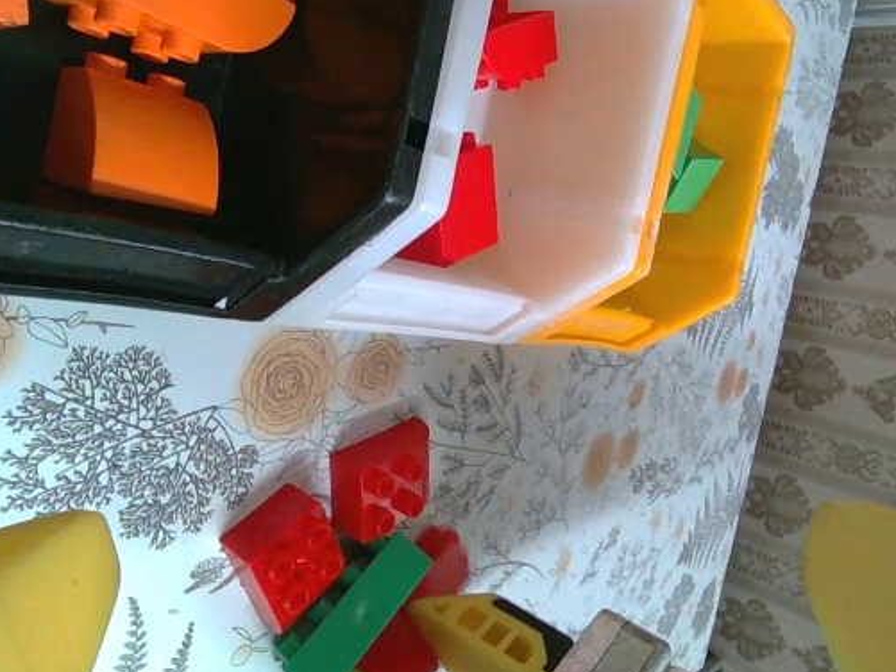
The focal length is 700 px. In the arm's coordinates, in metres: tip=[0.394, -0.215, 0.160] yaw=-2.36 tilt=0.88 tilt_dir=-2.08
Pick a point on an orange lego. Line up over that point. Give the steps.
Orange lego: at (131, 140)
Spot straight below the gripper: (51, 335)
Error right in the picture ≈ 0.013 m
Error up in the picture ≈ 0.051 m
Picture right, in the arm's axes = (cos(yaw), sin(yaw)) = (cos(-2.36), sin(-2.36)) = (-0.710, -0.704)
Picture up, in the arm's axes = (-sin(yaw), cos(yaw)) = (0.704, -0.710)
Move = error right · picture right + error up · picture up = 0.013 · (-0.710, -0.704) + 0.051 · (0.704, -0.710) = (0.027, -0.045) m
Goal = tip + move = (0.394, -0.215) + (0.027, -0.045) = (0.421, -0.260) m
Length of the move = √(0.027² + (-0.045)²) = 0.052 m
Lined up before the move (within 0.02 m)? 0.052 ≥ 0.02, so no
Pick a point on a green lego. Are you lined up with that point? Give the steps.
Green lego: at (329, 638)
Spot straight below the gripper: (51, 335)
Error right in the picture ≈ 0.068 m
Error up in the picture ≈ -0.128 m
Picture right, in the arm's axes = (cos(yaw), sin(yaw)) = (cos(-2.36), sin(-2.36)) = (-0.710, -0.704)
Picture up, in the arm's axes = (-sin(yaw), cos(yaw)) = (0.704, -0.710)
Move = error right · picture right + error up · picture up = 0.068 · (-0.710, -0.704) + (-0.128) · (0.704, -0.710) = (-0.138, 0.043) m
Goal = tip + move = (0.394, -0.215) + (-0.138, 0.043) = (0.256, -0.172) m
Length of the move = √((-0.138)² + 0.043²) = 0.145 m
Lined up (within 0.02 m)? 0.145 ≥ 0.02, so no
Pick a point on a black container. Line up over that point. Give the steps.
Black container: at (322, 113)
Spot straight below the gripper: (51, 335)
Error right in the picture ≈ 0.054 m
Error up in the picture ≈ 0.056 m
Picture right, in the arm's axes = (cos(yaw), sin(yaw)) = (cos(-2.36), sin(-2.36)) = (-0.710, -0.704)
Picture up, in the arm's axes = (-sin(yaw), cos(yaw)) = (0.704, -0.710)
Move = error right · picture right + error up · picture up = 0.054 · (-0.710, -0.704) + 0.056 · (0.704, -0.710) = (0.001, -0.078) m
Goal = tip + move = (0.394, -0.215) + (0.001, -0.078) = (0.395, -0.293) m
Length of the move = √(0.001² + (-0.078)²) = 0.078 m
Lined up before the move (within 0.02 m)? 0.078 ≥ 0.02, so no
